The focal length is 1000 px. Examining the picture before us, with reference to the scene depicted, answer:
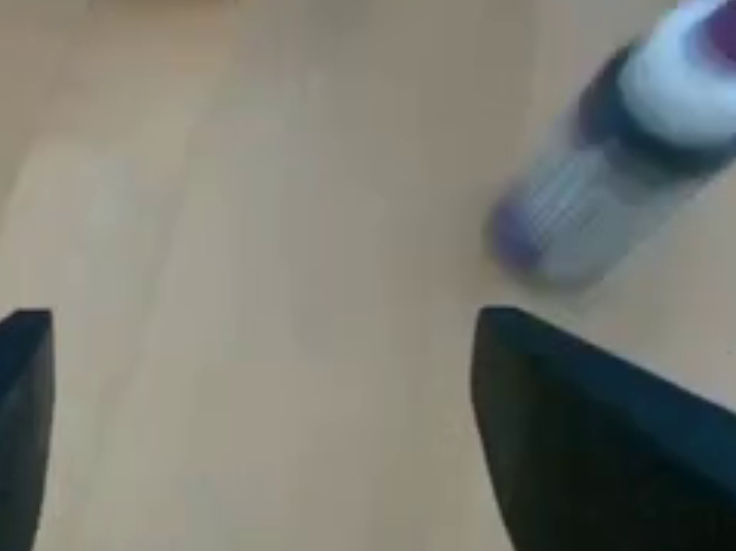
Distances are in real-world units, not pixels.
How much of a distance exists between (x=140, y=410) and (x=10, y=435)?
18.3 cm

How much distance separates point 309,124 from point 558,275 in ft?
0.27

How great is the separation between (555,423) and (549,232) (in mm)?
188

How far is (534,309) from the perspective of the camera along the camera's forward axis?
0.989 feet

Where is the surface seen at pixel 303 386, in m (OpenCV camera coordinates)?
(-0.018, 0.030, 0.275)

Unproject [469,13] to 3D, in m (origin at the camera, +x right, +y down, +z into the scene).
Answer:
(0.032, -0.087, 0.338)

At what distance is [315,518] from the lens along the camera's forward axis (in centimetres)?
26.3

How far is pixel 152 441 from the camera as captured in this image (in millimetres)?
259

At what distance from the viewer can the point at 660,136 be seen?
0.23 m

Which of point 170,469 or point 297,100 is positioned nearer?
point 170,469

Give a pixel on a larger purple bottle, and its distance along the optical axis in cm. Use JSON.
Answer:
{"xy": [663, 121], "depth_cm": 23.0}

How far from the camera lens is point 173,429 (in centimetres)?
26.2

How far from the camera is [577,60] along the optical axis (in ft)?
1.12

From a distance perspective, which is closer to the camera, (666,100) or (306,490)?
(666,100)

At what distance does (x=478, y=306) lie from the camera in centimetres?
29.8

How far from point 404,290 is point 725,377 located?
0.299 ft

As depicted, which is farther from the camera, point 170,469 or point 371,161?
point 371,161

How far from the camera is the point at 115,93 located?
294 mm
